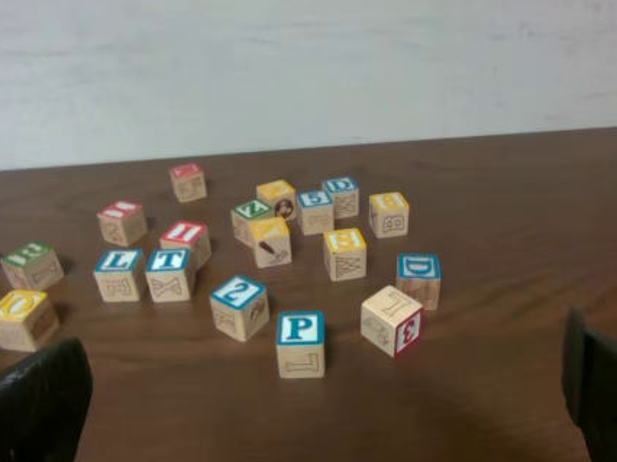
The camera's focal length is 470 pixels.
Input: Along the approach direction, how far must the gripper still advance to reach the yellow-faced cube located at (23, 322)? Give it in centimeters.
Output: 18.0 cm.
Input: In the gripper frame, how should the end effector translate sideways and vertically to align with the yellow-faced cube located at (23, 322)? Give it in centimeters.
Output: Left by 20.2 cm / down by 12.8 cm.
